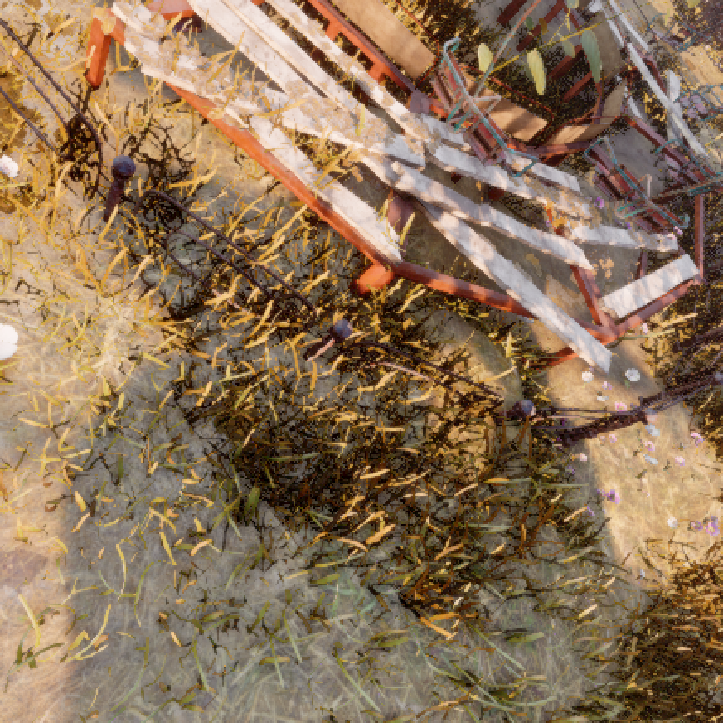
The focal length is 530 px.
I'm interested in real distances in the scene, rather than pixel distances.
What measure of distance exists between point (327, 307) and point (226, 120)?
1841mm

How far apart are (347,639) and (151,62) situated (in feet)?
14.6

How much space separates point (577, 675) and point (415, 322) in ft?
10.6

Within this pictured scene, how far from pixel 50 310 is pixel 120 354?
1.84 feet

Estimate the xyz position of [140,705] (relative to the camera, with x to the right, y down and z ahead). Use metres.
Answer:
(-1.22, 1.88, 2.77)

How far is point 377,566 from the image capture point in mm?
3673

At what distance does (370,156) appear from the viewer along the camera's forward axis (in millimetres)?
5161

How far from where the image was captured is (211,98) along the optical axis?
430 centimetres

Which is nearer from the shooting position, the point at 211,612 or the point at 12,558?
the point at 12,558

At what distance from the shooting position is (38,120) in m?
4.16

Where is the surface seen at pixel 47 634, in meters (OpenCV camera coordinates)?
(-1.70, 1.47, 2.67)

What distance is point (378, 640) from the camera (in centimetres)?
329

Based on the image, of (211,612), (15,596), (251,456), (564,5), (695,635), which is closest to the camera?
(15,596)

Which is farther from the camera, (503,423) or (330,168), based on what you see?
(503,423)

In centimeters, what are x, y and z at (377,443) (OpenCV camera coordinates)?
(10, 65, 422)

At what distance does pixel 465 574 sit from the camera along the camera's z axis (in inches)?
167

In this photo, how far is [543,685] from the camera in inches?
156

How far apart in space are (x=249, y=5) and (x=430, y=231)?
298 cm

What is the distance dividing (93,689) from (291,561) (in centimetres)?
134

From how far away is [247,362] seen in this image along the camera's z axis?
419 cm

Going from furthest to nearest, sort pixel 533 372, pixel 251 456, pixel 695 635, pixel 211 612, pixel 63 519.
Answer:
pixel 695 635 → pixel 533 372 → pixel 251 456 → pixel 211 612 → pixel 63 519

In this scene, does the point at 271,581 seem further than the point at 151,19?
No

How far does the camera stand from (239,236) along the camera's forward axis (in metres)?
4.40
